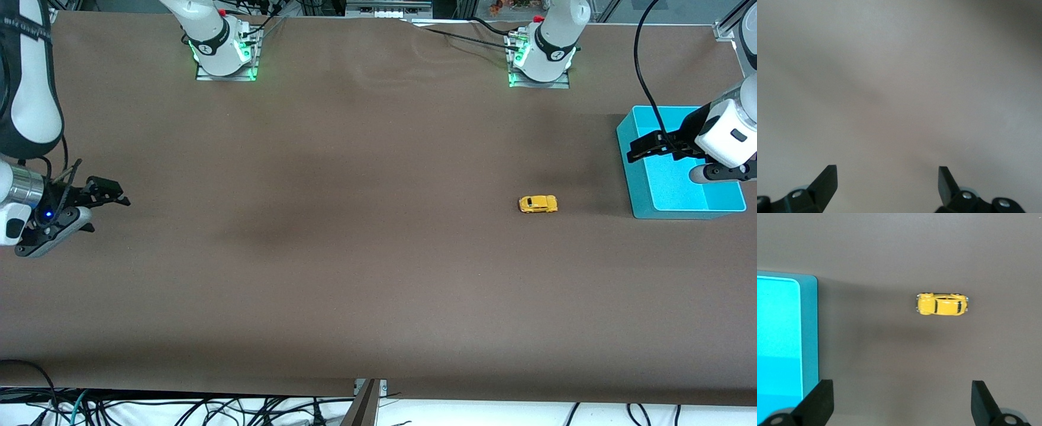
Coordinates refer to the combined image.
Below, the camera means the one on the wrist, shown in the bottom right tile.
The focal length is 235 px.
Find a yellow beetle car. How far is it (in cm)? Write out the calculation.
Position in the image: (943, 304)
Edge pixels: (916, 303), (967, 305)
Span in pixels = √((967 − 916)² + (305 − 303)²) = 51 px
True span ≈ 10.4 cm
Depth = focal length × true span ÷ span in pixels = 235 × 10.4 ÷ 51 = 47.9 cm
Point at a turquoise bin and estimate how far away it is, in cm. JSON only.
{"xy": [808, 331], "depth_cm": 45.9}
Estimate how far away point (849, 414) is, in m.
0.582
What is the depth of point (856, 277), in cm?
50.5
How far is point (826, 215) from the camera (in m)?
0.475
